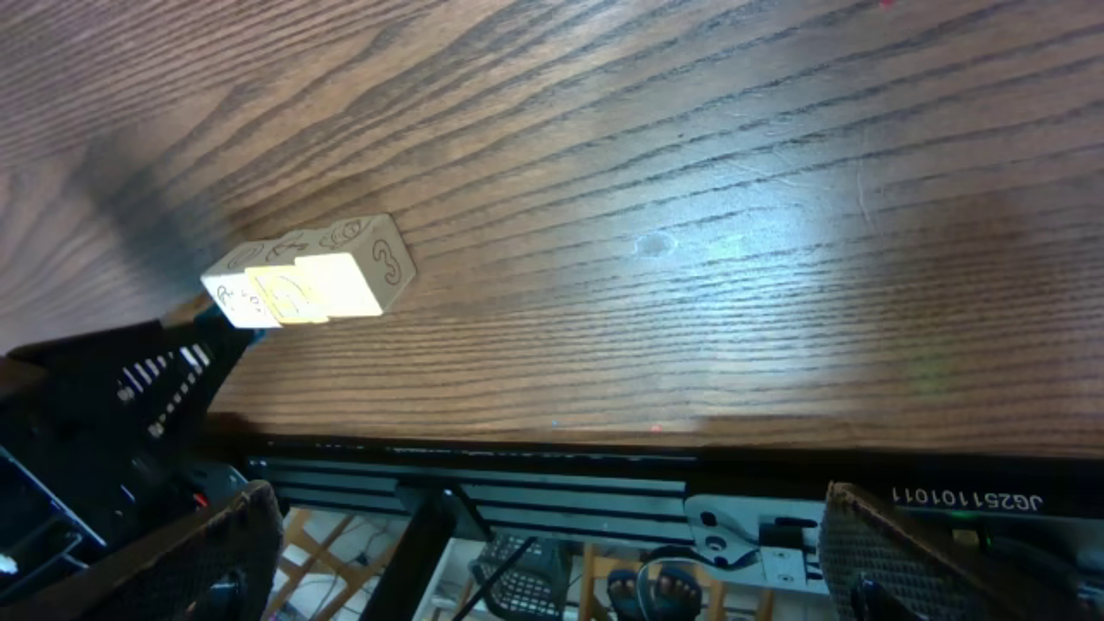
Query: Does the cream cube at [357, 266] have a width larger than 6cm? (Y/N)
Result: N
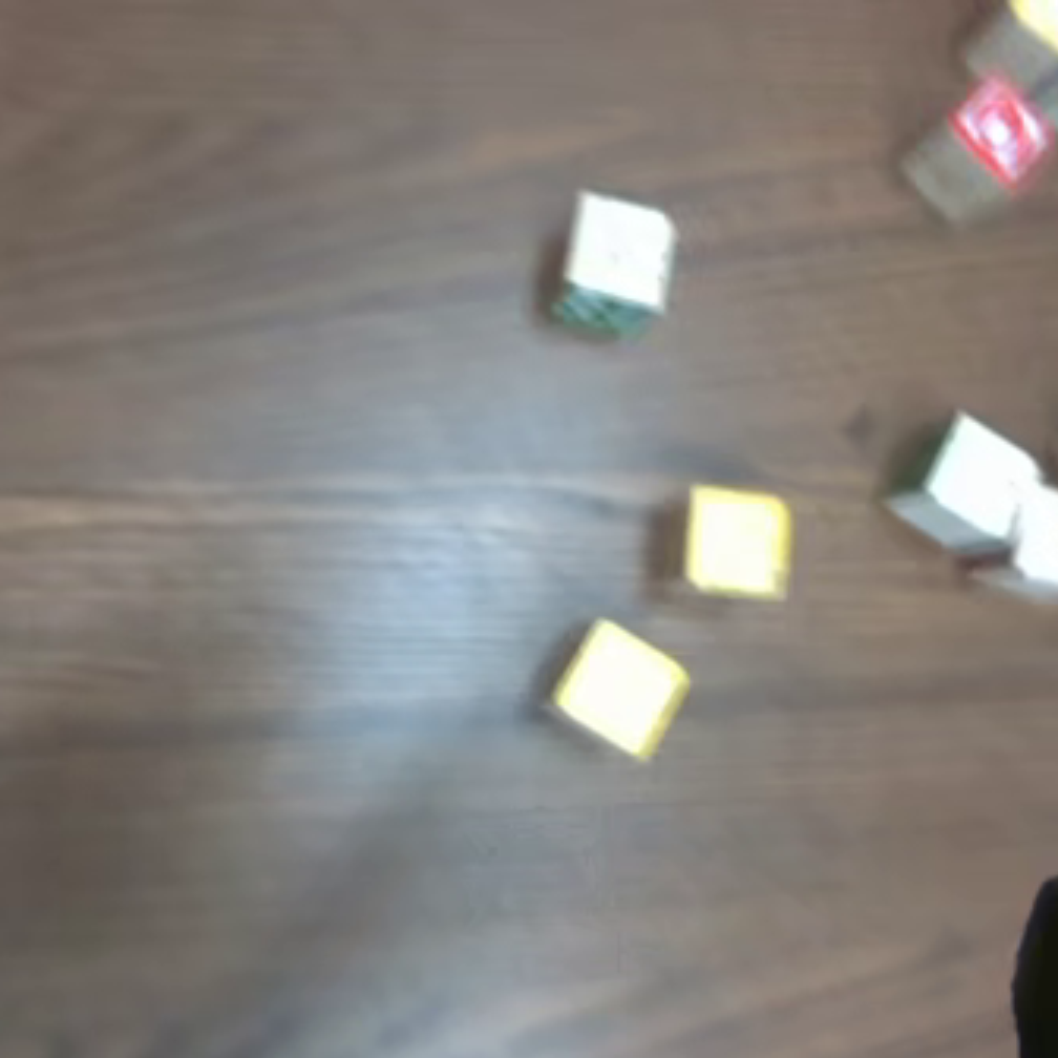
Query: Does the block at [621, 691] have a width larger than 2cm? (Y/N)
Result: Y
